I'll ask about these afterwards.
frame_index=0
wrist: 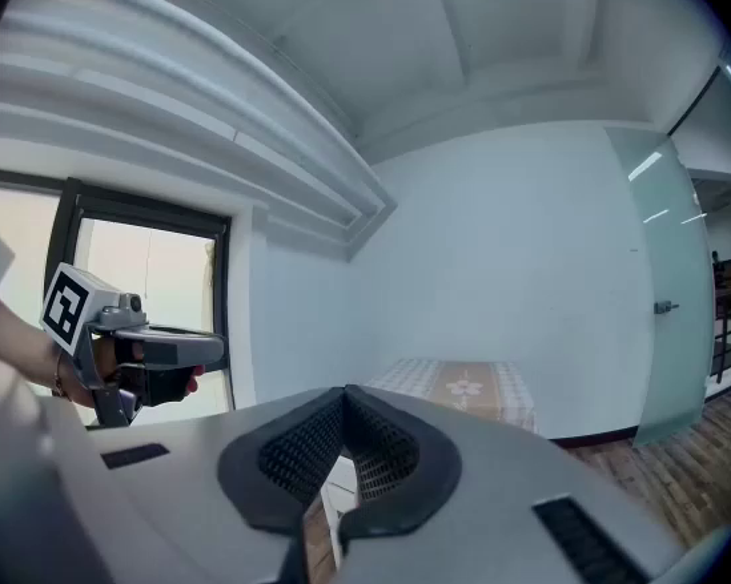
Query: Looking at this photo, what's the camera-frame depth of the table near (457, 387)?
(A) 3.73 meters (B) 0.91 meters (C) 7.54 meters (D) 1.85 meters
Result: B
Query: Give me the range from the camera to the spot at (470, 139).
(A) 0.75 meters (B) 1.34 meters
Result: B
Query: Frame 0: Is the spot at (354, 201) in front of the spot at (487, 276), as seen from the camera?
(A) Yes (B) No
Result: B
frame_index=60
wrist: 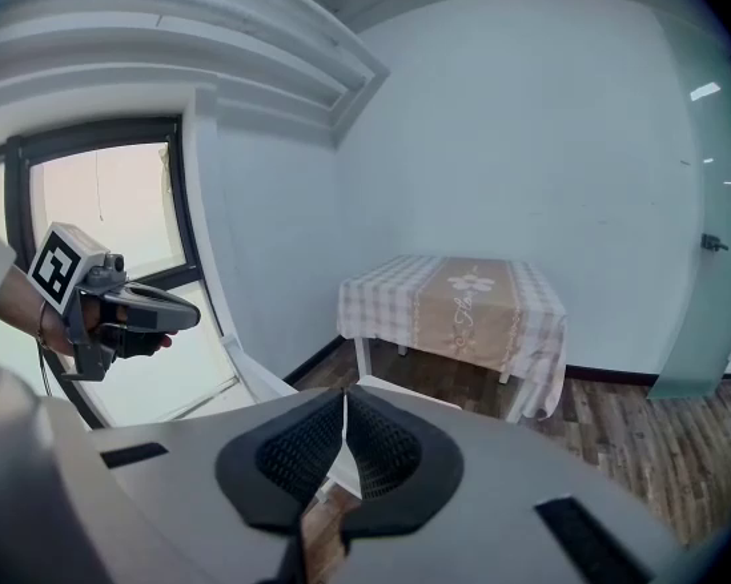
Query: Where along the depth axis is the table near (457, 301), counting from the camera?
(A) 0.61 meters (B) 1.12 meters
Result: A
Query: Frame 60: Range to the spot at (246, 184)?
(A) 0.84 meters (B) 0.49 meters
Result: A
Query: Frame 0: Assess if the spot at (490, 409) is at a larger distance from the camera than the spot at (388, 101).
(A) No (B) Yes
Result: A
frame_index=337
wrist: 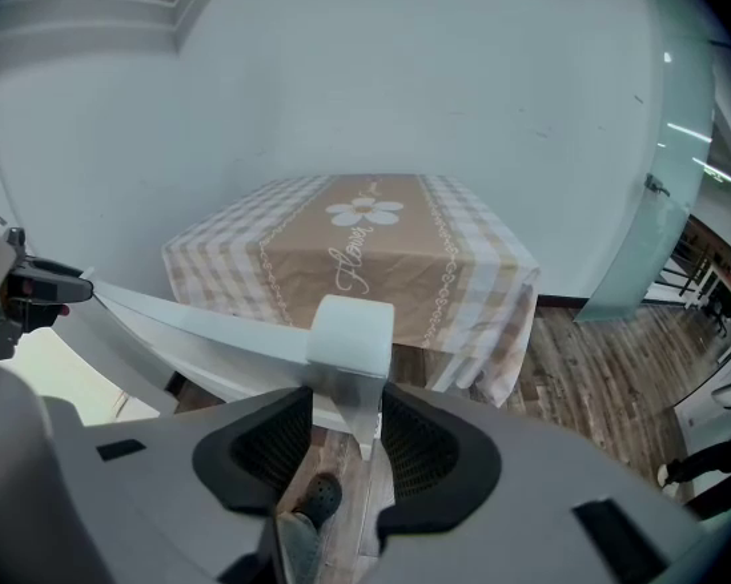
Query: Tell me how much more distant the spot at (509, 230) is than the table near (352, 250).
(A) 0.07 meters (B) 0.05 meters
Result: B
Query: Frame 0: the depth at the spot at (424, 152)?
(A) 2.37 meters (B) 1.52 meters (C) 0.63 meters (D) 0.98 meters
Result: B
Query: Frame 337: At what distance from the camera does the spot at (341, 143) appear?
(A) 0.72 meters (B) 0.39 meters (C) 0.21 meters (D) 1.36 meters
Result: A
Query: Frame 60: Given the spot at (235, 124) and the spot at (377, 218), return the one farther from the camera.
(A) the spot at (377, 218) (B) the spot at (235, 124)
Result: A
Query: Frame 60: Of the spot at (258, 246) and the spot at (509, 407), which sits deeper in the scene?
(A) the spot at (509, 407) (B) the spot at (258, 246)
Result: B
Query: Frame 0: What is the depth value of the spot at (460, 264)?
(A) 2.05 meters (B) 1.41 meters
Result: B
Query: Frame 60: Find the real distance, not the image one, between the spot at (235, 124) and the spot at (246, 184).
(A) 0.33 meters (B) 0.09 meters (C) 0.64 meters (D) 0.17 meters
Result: A
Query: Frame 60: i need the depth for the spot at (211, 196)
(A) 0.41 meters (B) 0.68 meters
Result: B
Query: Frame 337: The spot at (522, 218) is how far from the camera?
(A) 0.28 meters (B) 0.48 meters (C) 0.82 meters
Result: C
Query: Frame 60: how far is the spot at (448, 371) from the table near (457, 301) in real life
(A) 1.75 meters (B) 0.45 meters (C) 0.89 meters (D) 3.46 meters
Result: C
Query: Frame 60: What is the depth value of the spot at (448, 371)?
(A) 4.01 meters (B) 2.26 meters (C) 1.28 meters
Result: C
